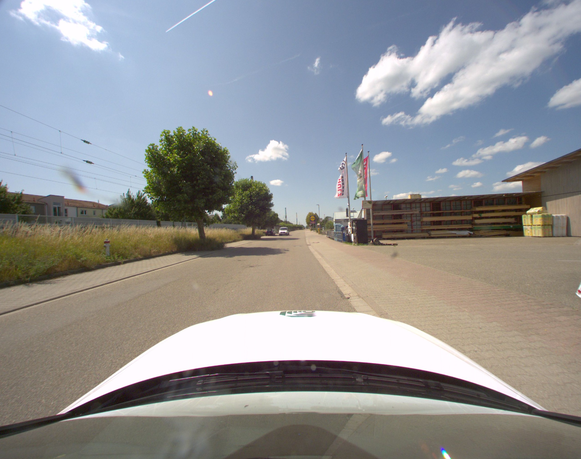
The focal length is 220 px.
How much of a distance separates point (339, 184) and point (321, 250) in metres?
8.19

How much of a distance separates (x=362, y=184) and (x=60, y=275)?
59.5ft

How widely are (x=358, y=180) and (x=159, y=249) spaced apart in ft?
50.3

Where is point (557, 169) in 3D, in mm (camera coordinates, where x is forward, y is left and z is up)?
(26383, -31901, 6997)

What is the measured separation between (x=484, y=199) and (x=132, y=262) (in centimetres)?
4181

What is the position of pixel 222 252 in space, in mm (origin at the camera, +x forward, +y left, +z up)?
(15095, 4997, -1689)

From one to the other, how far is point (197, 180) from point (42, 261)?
10169 millimetres

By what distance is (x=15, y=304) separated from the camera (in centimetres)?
462

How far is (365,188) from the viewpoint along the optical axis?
1973cm

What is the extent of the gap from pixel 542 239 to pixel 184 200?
3514 cm

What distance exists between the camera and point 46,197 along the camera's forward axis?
4026 cm

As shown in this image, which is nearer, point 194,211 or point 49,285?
point 49,285

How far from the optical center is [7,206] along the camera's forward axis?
23496 millimetres

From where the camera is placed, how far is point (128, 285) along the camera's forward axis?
6.27 meters

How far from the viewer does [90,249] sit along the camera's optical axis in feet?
32.2

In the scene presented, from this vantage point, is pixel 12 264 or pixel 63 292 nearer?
pixel 63 292

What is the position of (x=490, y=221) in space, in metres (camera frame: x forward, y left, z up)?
(30.79, -27.68, 0.98)

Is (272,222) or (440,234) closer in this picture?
(440,234)

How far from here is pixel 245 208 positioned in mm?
31668

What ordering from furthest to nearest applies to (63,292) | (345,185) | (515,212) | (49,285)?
(515,212) → (345,185) → (49,285) → (63,292)

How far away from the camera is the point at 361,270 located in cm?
752

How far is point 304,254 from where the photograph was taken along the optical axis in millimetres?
12962

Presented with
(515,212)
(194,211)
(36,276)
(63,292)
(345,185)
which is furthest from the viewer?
(515,212)
